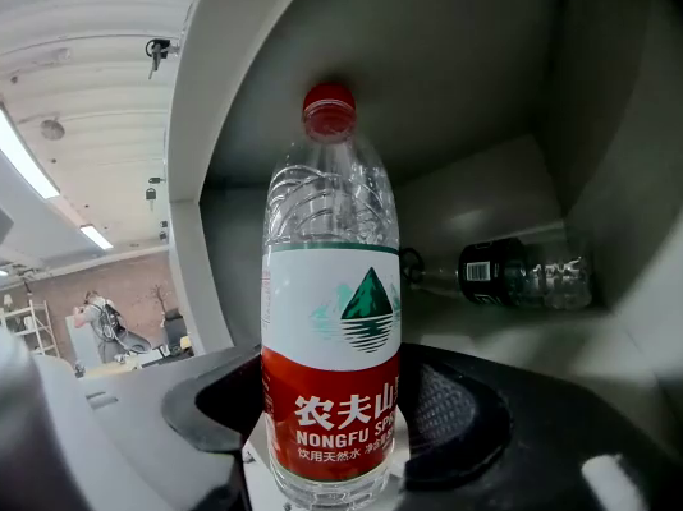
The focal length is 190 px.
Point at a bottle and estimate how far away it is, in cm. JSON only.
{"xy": [329, 293], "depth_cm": 6.8}
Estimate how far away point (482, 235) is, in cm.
28.6
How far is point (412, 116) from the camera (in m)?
0.153
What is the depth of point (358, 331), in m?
0.068
